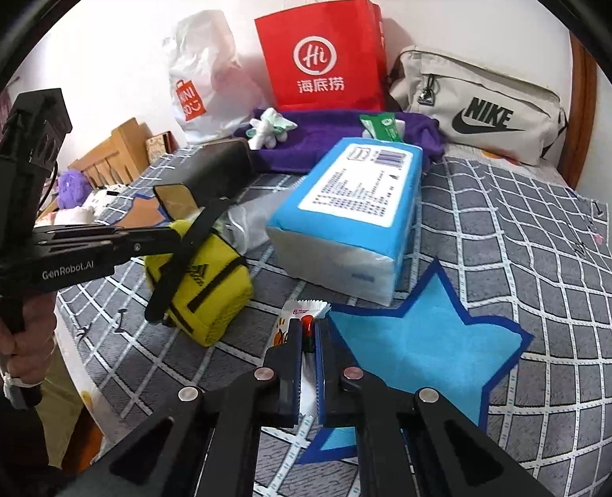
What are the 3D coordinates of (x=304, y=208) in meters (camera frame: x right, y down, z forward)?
(-0.001, -0.027, 0.164)

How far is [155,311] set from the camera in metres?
0.16

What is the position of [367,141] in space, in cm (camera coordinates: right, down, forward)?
(6.3, -11.1, 22.7)

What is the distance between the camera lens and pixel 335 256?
15.0 centimetres

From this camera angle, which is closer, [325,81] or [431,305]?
[431,305]

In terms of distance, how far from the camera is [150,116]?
0.73 m

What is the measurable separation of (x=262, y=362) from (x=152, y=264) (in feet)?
0.39

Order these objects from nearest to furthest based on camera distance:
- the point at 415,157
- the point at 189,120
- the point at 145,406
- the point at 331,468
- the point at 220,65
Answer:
1. the point at 331,468
2. the point at 145,406
3. the point at 415,157
4. the point at 220,65
5. the point at 189,120

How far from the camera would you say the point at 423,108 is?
13.55 inches

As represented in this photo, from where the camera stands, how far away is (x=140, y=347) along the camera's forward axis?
0.548ft

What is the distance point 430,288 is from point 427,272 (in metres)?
0.01

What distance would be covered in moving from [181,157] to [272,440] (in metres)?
0.56

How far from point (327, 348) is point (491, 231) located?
19.9cm

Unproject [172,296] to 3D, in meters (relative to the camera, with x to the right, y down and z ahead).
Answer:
(-0.101, 0.035, 0.160)

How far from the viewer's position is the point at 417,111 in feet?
1.17

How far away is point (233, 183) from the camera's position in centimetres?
29.5

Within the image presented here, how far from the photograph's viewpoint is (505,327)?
117 mm

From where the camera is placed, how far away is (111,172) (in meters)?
1.02

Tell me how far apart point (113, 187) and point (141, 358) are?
4.576ft

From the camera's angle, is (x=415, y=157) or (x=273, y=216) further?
(x=415, y=157)

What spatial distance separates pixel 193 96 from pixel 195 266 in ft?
1.46

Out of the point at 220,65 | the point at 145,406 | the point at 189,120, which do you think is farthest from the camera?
the point at 189,120
